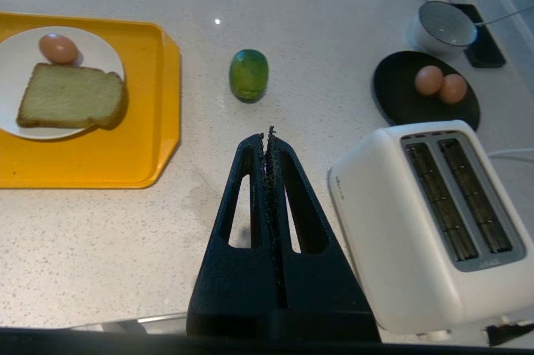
1. To set a cup at the far right of the pair in the image, next to which object should it go, the lime or the white toaster?
The white toaster
2. Would turning the camera right swing it away from or toward the white toaster?
Toward
